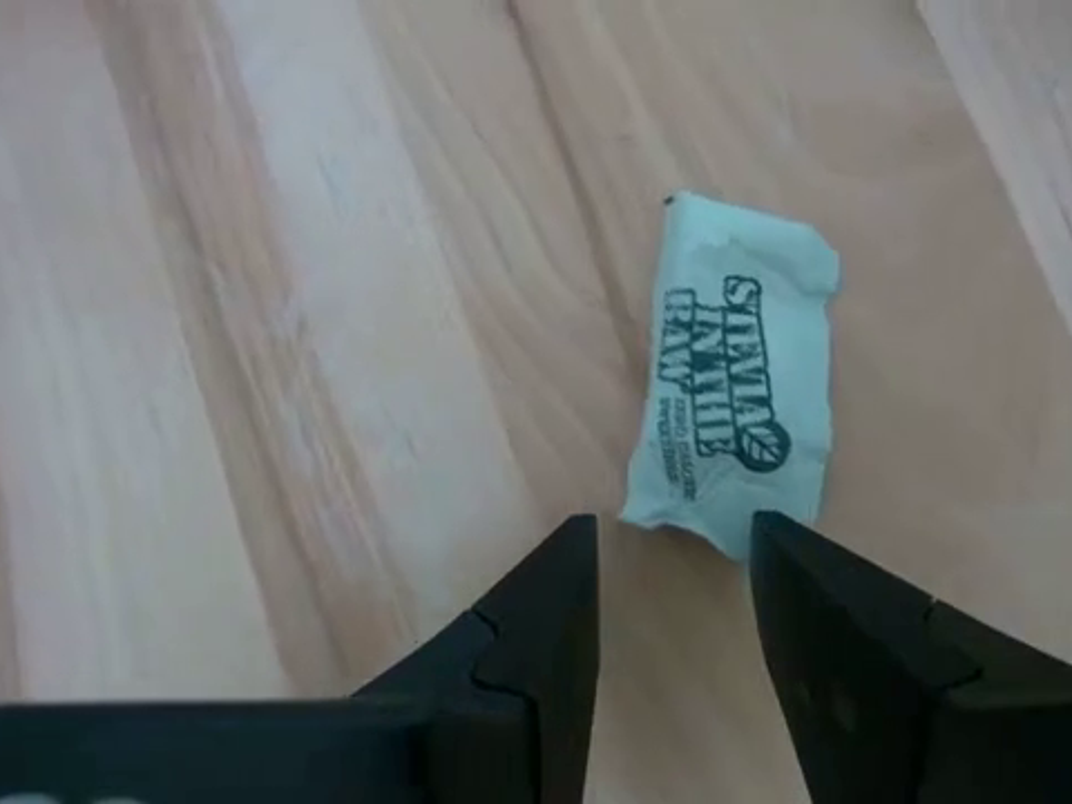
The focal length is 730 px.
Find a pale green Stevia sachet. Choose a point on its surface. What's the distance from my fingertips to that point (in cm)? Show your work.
Where the fingertips would meet: at (669, 536), depth ≈ 11.0 cm
Pale green Stevia sachet: at (733, 405), depth ≈ 11.9 cm
Forward = object depth - fingertip depth = 11.9 - 11.0 = 0.9 cm
Right of the fingertips ≈ 1.2 cm
Down from the fingertips ≈ -2.0 cm
Straight-line distance = √(forward² + right² + down²) = √(0.9² + 1.2² + (-2.0)²) = 2.5 cm
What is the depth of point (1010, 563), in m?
0.117
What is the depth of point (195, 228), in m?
0.127
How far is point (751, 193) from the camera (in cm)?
12.7
